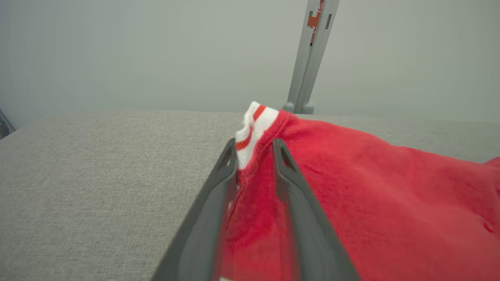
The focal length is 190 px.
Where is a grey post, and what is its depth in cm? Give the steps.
Position in the image: (308, 59)
Opposite edges: (297, 52), (322, 57)
Span in pixels = sqrt((322 - 297)^2 + (57 - 52)^2) = 25 px
Real span: about 7.5 cm
Distance from the camera = focal length * real span / span in pixels = 190 * 7.5 / 25 = 57.0 cm
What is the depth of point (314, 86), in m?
0.597
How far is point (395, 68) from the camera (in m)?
0.566
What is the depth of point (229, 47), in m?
0.514
